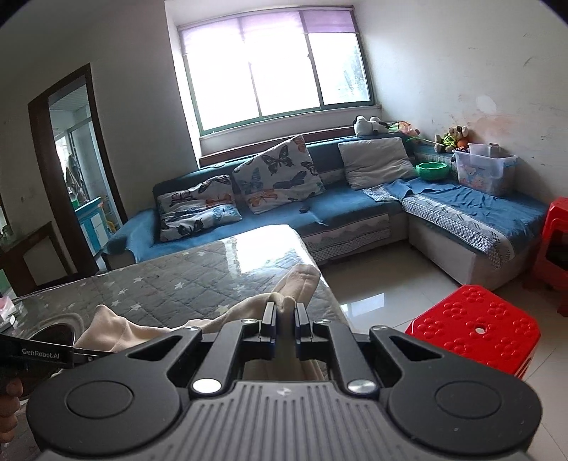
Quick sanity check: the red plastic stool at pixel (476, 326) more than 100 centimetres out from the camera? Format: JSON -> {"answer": false}
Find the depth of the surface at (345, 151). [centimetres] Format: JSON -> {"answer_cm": 198.6}
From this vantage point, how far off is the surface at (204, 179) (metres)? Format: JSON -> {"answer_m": 1.970}
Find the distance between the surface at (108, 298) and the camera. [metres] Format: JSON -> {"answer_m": 0.476}
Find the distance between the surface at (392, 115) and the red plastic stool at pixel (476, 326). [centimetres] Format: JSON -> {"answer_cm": 265.1}
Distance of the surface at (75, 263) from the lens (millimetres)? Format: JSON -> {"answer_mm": 2109}
